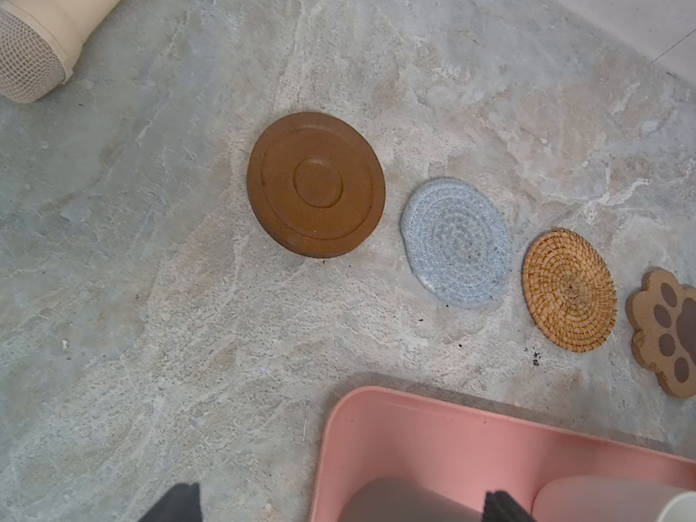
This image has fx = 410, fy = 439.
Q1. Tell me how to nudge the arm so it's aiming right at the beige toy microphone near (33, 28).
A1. left by 18.0 cm / up by 9.4 cm

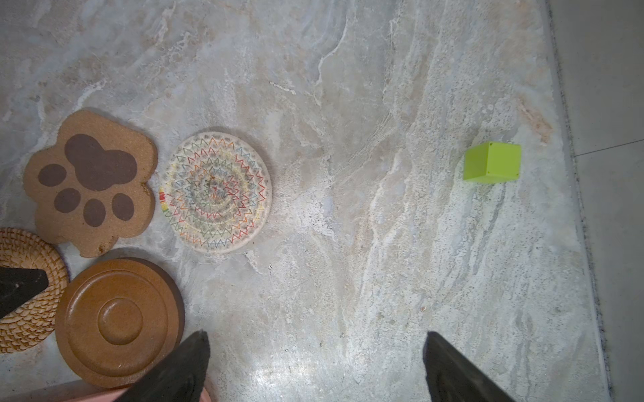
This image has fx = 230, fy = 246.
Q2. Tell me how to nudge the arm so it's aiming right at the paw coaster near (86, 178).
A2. left by 21.8 cm / up by 2.0 cm

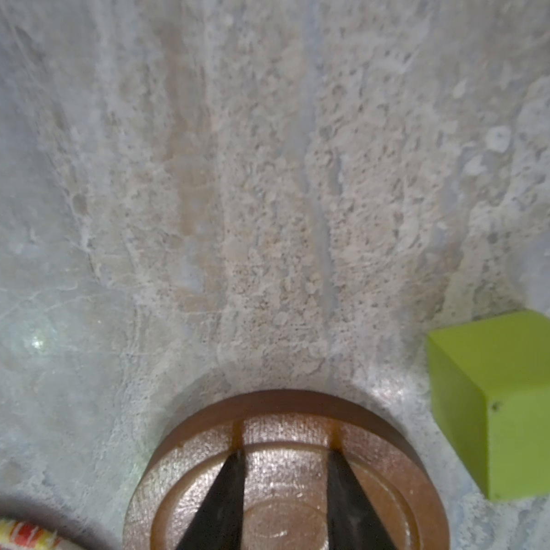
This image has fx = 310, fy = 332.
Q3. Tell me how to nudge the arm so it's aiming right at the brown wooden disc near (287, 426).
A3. right by 0.1 cm / up by 1.4 cm

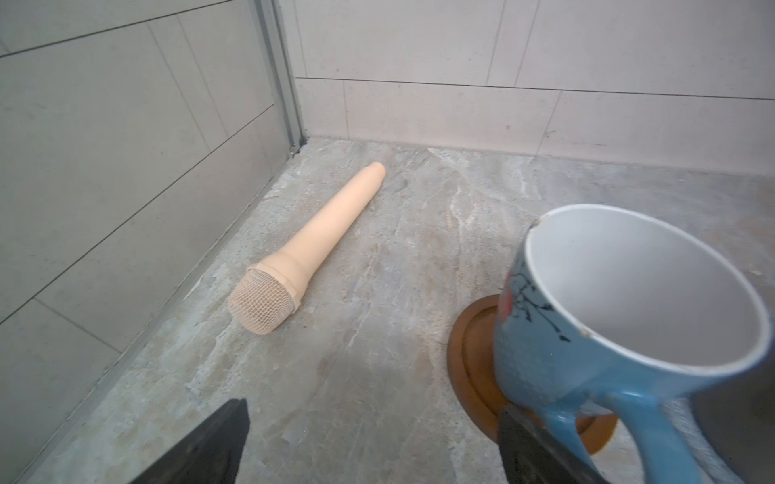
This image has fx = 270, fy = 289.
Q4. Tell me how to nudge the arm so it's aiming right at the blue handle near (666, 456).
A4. right by 8.9 cm / down by 0.1 cm

